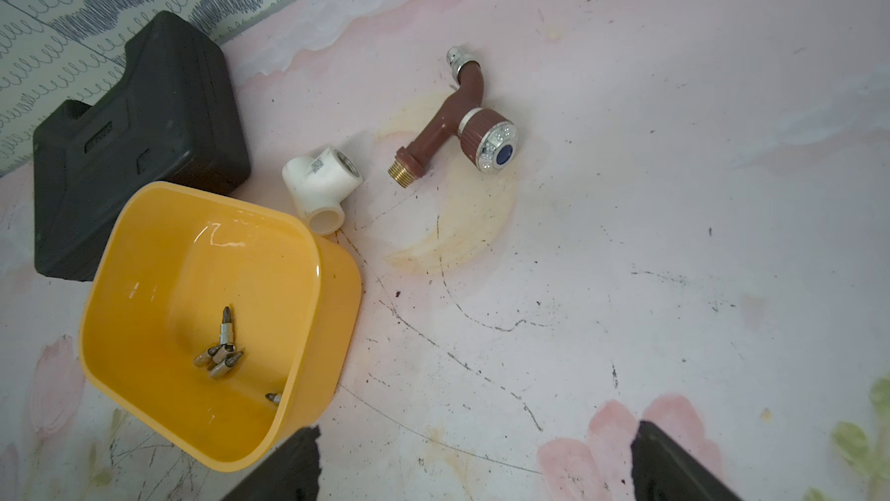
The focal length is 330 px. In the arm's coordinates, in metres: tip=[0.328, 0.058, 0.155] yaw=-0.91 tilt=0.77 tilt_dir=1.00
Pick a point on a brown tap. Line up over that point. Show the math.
Brown tap: pixel (487, 133)
Where the gripper would land: (537, 386)
Gap right in the picture ~ -0.022 m
Gap up in the picture ~ 0.155 m
Picture right, in the arm's axes = (cos(yaw), sin(yaw)) = (cos(-0.91), sin(-0.91)) = (0.614, -0.790)
Picture up, in the arm's axes = (-sin(yaw), cos(yaw)) = (0.790, 0.614)
Move = gap right * picture right + gap up * picture up = -0.022 * (0.614, -0.790) + 0.155 * (0.790, 0.614) = (0.109, 0.113) m
Goal = tip + move = (0.328, 0.058) + (0.109, 0.113) = (0.437, 0.171) m
Length of the move = sqrt(0.109**2 + 0.113**2) = 0.157 m
Lined up already (within 0.02 m)? 0.157 >= 0.02, so no
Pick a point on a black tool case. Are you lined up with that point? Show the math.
Black tool case: pixel (160, 129)
Where the gripper would land: (537, 386)
Gap right in the picture ~ -0.326 m
Gap up in the picture ~ 0.200 m
Picture right, in the arm's axes = (cos(yaw), sin(yaw)) = (cos(-0.91), sin(-0.91)) = (0.614, -0.790)
Picture up, in the arm's axes = (-sin(yaw), cos(yaw)) = (0.790, 0.614)
Move = gap right * picture right + gap up * picture up = -0.326 * (0.614, -0.790) + 0.200 * (0.790, 0.614) = (-0.042, 0.380) m
Goal = tip + move = (0.328, 0.058) + (-0.042, 0.380) = (0.286, 0.438) m
Length of the move = sqrt((-0.042)**2 + 0.380**2) = 0.382 m
Lined up (within 0.02 m)? 0.382 >= 0.02, so no
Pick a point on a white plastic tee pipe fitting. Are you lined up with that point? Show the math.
White plastic tee pipe fitting: pixel (325, 178)
Where the gripper would land: (537, 386)
Gap right in the picture ~ -0.161 m
Gap up in the picture ~ 0.145 m
Picture right, in the arm's axes = (cos(yaw), sin(yaw)) = (cos(-0.91), sin(-0.91)) = (0.614, -0.790)
Picture up, in the arm's axes = (-sin(yaw), cos(yaw)) = (0.790, 0.614)
Move = gap right * picture right + gap up * picture up = -0.161 * (0.614, -0.790) + 0.145 * (0.790, 0.614) = (0.016, 0.216) m
Goal = tip + move = (0.328, 0.058) + (0.016, 0.216) = (0.344, 0.274) m
Length of the move = sqrt(0.016**2 + 0.216**2) = 0.217 m
Lined up (within 0.02 m)? 0.217 >= 0.02, so no
